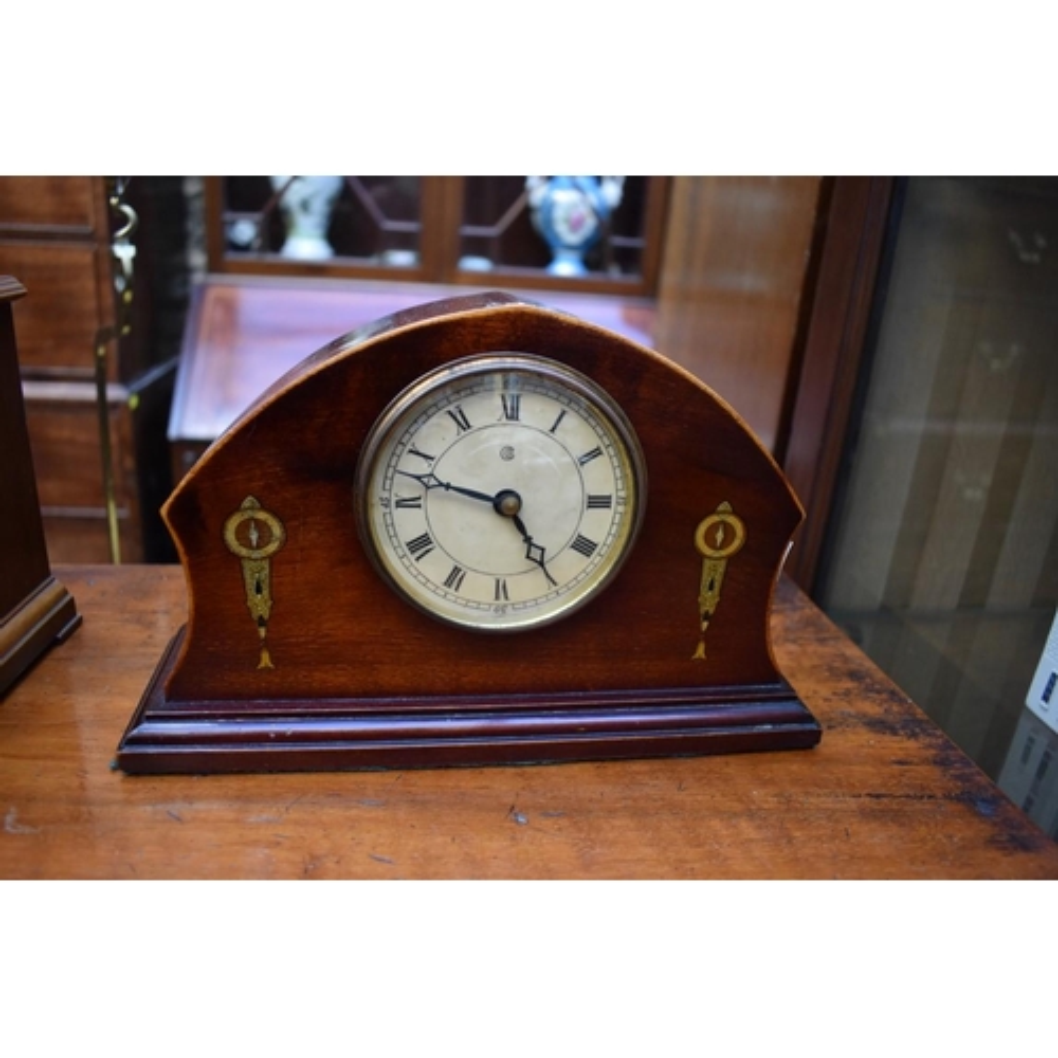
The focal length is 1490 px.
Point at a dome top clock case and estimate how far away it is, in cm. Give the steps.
Location: (472, 561)
Endpoints: (193, 593), (796, 517)
Apparent size = sqrt((796 - 193)^2 + (593 - 517)^2) = 608 px
Real size: about 22.0 cm
Depth = focal length * real size / apparent size = 1490 * 22.0 / 608 = 53.9 cm
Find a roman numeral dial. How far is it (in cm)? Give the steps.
Location: (500, 491)
Endpoints: (360, 534), (640, 451)
Apparent size = sqrt((640 - 360)^2 + (534 - 451)^2) = 292 px
Real size: about 10.4 cm
Depth = focal length * real size / apparent size = 1490 * 10.4 / 292 = 53.1 cm
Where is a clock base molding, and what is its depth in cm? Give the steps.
Location: (453, 731)
Endpoints: (123, 737), (815, 724)
Apparent size = sqrt((815 - 123)^2 + (737 - 724)^2) = 692 px
Real size: about 25.7 cm
Depth = focal length * real size / apparent size = 1490 * 25.7 / 692 = 55.3 cm
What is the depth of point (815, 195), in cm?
68.2
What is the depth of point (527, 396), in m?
0.52
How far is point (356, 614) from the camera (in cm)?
54.5
